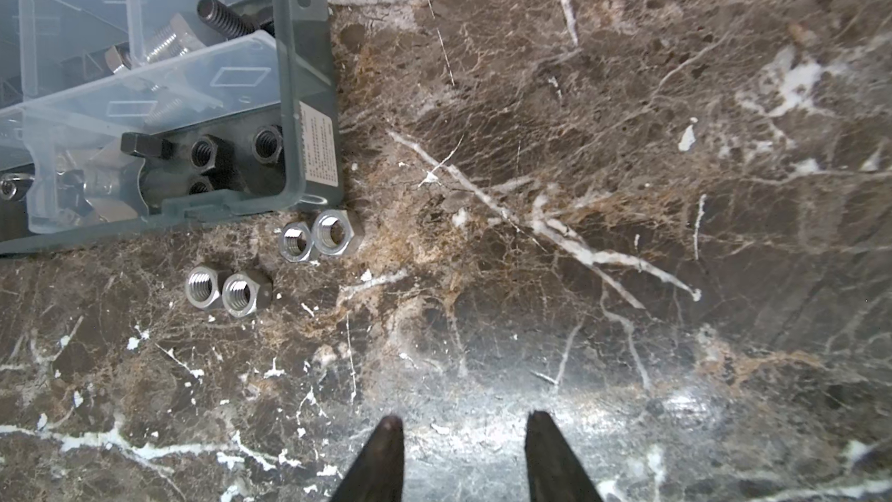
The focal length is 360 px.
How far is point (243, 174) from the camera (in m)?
0.218
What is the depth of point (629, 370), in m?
0.168
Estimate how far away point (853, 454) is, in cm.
14.8
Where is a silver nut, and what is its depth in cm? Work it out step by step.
Location: (338, 232)
Edges: (312, 233), (363, 233)
Apparent size = 363 - 312 = 51 px
True size ~ 2.8 cm
Distance from the camera = focal length * true size / apparent size = 360 * 2.8 / 51 = 19.8 cm
